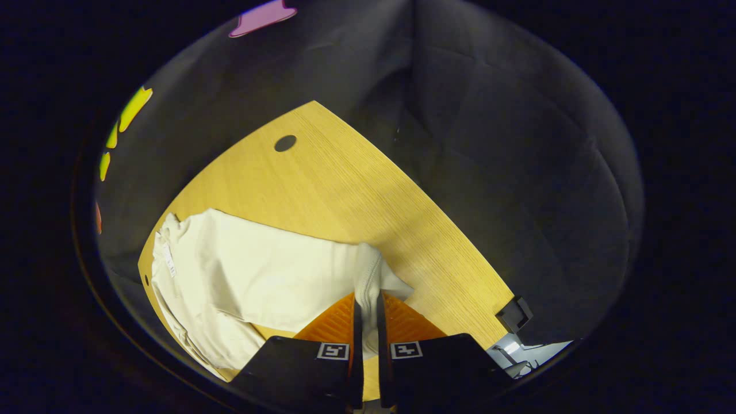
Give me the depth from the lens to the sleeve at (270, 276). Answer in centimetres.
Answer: 23.9
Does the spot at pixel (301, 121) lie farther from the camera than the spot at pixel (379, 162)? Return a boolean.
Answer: true
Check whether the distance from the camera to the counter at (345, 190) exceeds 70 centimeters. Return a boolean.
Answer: false
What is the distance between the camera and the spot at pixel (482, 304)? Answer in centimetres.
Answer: 20.6
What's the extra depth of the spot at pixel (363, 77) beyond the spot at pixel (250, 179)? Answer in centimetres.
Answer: 10.5
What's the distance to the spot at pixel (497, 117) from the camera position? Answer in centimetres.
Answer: 31.6
